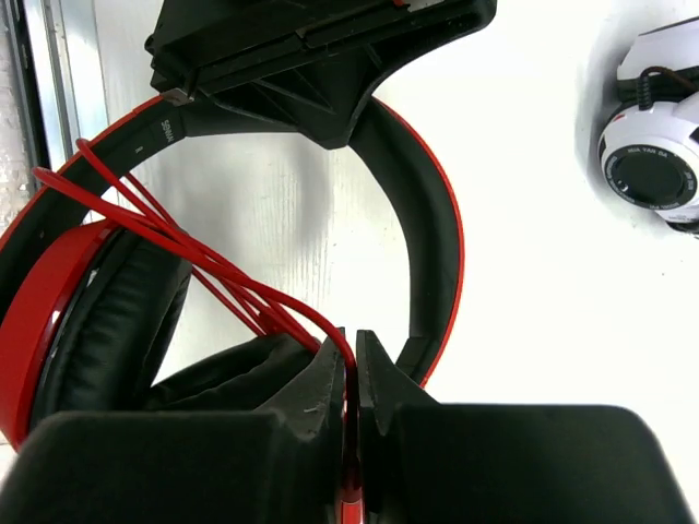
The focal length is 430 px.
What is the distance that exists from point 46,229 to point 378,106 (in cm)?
13.5

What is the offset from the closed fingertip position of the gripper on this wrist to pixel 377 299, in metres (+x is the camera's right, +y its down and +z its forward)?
(0.020, 0.004, 0.194)

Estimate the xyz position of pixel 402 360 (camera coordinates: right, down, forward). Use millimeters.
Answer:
(20, 40, 180)

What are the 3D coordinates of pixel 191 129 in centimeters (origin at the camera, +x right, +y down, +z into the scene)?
(-6.8, -5.7, 17.8)

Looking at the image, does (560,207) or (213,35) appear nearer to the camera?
(213,35)

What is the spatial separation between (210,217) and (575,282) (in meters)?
0.327

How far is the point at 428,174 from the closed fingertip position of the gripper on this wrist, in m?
0.079

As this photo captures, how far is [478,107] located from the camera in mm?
334

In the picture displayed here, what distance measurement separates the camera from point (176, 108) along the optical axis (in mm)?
166

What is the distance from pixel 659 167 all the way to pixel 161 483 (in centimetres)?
38.5

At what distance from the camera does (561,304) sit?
0.401 m

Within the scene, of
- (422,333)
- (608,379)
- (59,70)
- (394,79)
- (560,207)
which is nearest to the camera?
(422,333)

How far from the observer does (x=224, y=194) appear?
0.291 meters

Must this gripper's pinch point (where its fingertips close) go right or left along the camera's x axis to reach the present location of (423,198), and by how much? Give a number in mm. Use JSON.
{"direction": "right", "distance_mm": 31}

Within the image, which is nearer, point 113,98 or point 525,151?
point 113,98

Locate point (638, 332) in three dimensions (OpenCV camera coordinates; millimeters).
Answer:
(293, 69, 440)

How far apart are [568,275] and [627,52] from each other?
0.648ft

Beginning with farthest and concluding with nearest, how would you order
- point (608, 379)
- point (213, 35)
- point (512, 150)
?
point (608, 379)
point (512, 150)
point (213, 35)

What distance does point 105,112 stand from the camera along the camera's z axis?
10.28 inches

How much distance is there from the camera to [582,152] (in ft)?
1.220

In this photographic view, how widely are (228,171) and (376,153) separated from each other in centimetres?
13.8

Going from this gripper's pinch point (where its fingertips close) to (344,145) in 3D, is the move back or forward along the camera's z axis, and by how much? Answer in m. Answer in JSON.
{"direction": "forward", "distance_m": 0.053}

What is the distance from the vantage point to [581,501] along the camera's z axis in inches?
1.16

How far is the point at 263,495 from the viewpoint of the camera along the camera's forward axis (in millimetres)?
31

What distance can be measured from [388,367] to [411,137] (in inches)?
4.51

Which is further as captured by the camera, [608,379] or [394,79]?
[608,379]

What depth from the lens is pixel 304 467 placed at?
0.048 metres
